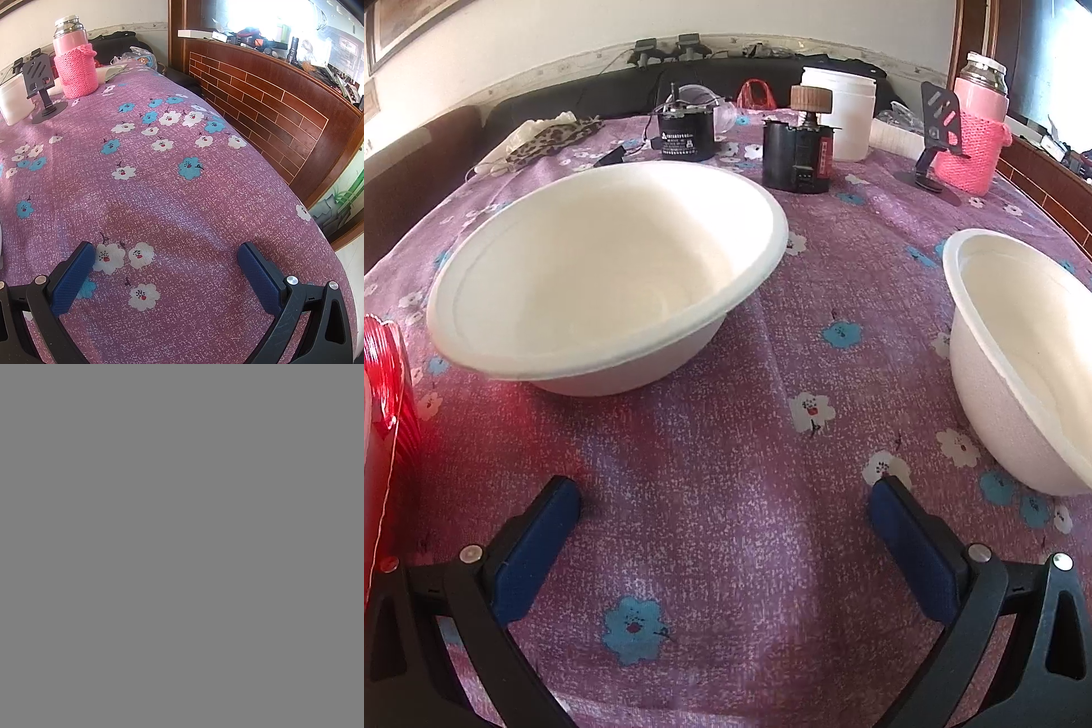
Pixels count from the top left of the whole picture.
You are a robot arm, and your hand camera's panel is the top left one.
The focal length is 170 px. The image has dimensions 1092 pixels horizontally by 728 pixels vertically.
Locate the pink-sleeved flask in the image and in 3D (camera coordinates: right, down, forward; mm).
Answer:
(75, 62), at (-185, -227, 212)

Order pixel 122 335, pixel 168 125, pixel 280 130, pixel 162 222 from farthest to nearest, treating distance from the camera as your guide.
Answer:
pixel 280 130
pixel 168 125
pixel 162 222
pixel 122 335

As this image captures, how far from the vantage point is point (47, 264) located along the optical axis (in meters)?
0.088

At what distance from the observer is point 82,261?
8.1 centimetres

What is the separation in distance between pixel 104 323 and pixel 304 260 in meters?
0.145

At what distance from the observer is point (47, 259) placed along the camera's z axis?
9.1 cm

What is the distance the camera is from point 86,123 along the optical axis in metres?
0.204

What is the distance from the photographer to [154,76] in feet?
1.019

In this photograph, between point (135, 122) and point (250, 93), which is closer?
point (135, 122)

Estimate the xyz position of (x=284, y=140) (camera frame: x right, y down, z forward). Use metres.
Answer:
(0.446, -0.185, 0.634)

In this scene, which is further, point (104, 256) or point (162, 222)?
point (162, 222)

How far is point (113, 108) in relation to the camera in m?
0.225

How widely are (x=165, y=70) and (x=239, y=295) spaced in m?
1.320

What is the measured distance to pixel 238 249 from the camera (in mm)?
105

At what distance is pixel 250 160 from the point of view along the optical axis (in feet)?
0.491

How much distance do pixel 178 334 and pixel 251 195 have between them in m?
0.114

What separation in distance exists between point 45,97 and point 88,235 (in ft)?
1.039

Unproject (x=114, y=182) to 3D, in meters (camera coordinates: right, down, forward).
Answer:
(-0.060, -0.001, 0.144)
